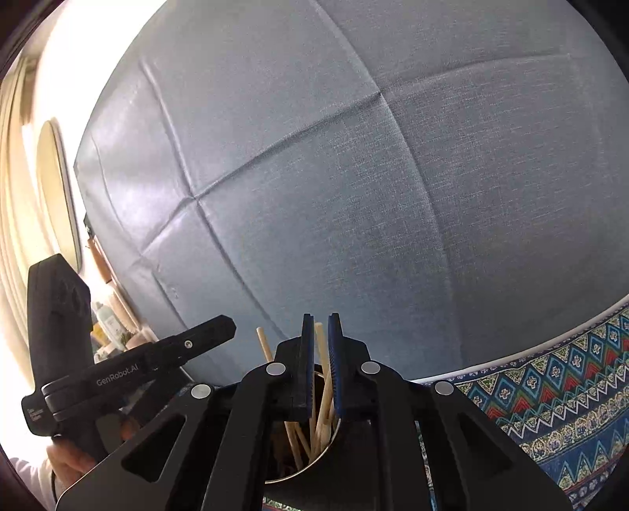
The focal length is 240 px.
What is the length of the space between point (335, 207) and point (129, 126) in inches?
12.53

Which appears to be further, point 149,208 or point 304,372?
point 149,208

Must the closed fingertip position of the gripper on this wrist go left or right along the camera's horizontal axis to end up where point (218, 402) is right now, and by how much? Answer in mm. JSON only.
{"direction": "left", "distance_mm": 33}

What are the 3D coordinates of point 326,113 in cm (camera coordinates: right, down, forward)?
(0.9, -11.6, 16.3)

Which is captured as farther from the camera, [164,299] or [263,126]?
[164,299]

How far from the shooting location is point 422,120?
144mm

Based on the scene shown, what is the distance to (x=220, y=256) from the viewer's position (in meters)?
0.26

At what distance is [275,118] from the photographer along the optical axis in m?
0.18

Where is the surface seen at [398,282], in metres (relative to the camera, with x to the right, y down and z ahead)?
(0.075, 0.018, 0.207)

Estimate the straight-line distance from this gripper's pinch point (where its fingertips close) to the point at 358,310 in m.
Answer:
0.11

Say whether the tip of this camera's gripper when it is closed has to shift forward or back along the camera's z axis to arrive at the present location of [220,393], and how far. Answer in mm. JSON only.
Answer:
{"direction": "back", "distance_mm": 60}

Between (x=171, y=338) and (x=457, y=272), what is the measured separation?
225 millimetres

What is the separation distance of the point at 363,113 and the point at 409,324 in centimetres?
19.6

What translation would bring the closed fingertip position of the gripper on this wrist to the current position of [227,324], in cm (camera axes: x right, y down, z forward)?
(-6.1, 0.7, 2.8)

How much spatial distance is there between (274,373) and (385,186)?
0.509 feet

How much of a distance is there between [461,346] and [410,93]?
248 millimetres

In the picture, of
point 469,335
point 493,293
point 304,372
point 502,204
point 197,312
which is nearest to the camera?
point 304,372

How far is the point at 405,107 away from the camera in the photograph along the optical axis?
143 millimetres

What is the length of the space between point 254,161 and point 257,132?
0.03 metres

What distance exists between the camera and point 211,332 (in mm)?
147

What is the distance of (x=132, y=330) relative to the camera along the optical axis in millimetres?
448

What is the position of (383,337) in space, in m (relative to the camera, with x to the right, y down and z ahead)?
(0.074, 0.080, 0.241)

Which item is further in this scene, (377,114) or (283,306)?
(283,306)

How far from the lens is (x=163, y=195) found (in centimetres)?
25.2

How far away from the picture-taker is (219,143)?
201 mm

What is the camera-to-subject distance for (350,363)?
83 millimetres

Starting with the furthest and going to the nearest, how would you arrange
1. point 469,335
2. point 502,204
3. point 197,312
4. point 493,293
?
point 197,312 > point 469,335 > point 493,293 > point 502,204
